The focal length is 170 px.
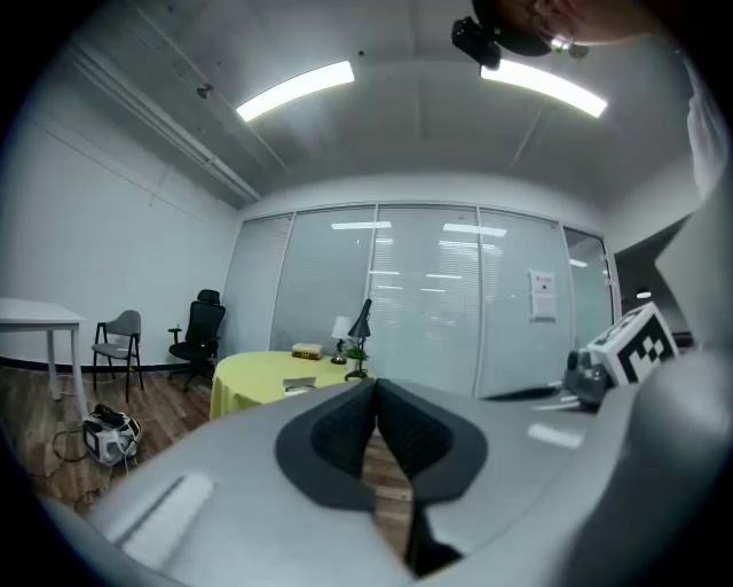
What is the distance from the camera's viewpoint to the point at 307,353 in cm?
131.2

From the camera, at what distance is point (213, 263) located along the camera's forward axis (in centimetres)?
203.5

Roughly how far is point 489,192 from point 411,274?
4.635 feet

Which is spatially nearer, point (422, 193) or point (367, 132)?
point (422, 193)

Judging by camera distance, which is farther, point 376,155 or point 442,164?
point 376,155

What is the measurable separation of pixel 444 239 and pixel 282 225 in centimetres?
206.3

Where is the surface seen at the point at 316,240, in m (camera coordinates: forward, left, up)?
(1.948, 0.631, 0.608)

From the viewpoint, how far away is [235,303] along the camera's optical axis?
2082mm

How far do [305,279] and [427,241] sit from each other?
54.37 inches

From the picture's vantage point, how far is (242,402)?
1.762 ft

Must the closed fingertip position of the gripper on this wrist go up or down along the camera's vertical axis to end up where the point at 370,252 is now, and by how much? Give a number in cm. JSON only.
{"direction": "up", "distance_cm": 45.6}

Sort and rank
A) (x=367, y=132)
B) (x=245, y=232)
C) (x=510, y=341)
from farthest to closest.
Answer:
(x=245, y=232)
(x=367, y=132)
(x=510, y=341)

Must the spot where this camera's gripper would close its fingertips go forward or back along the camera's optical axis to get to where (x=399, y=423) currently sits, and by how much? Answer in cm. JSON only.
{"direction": "back", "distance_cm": 3.4}

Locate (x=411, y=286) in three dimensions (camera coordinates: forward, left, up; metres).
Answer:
(1.608, -0.396, 0.052)

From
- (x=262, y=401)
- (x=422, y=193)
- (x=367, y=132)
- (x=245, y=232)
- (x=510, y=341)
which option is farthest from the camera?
(x=245, y=232)

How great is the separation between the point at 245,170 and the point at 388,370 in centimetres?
361.5

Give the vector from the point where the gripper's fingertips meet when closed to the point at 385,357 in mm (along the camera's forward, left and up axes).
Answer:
(1417, -134, -552)

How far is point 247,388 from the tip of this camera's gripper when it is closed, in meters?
0.825

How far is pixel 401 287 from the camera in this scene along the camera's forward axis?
1626 mm

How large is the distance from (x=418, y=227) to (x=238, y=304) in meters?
2.504

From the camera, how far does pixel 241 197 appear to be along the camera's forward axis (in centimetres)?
237.9

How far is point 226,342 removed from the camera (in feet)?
6.616

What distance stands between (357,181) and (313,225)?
806mm

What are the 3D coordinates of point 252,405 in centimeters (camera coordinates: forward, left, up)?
(53.3, 46.5, -45.1)

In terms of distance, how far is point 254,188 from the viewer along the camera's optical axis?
247.0 cm

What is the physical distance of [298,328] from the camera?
1.773 m

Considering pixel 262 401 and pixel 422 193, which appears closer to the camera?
pixel 262 401
